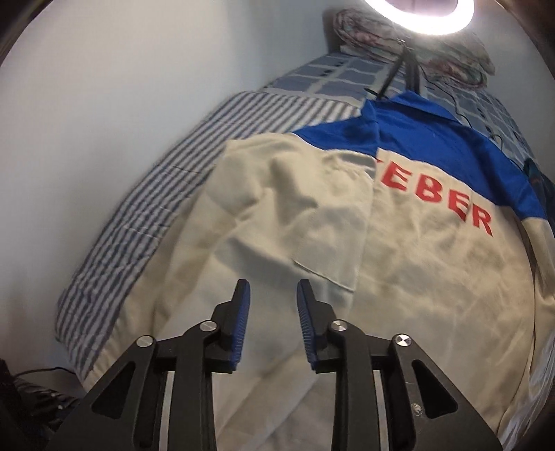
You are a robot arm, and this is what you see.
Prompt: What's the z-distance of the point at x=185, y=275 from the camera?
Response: 209 millimeters.

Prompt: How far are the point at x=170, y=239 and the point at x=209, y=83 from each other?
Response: 437 millimeters.

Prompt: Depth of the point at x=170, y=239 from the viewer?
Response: 253 millimeters.

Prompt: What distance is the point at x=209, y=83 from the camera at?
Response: 445 millimeters.

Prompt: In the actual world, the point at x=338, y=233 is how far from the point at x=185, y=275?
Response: 159 millimeters.

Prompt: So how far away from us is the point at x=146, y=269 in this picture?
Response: 237 millimeters.

